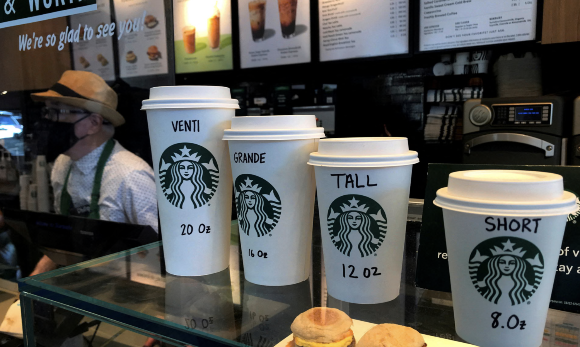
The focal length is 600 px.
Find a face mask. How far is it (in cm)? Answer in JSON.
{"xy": [61, 137], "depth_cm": 180.8}
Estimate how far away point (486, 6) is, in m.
2.392
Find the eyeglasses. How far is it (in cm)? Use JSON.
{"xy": [60, 112], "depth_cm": 178.7}
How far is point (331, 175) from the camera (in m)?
0.953
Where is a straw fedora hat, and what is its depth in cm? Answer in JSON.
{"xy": [84, 94], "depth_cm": 178.2}
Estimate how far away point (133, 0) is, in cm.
176.0
